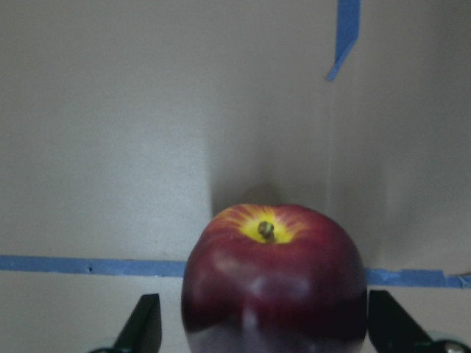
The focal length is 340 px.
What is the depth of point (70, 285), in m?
0.202
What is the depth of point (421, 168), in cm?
16.2
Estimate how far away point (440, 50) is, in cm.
15.0
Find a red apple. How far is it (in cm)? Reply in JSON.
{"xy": [275, 283], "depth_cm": 12.3}
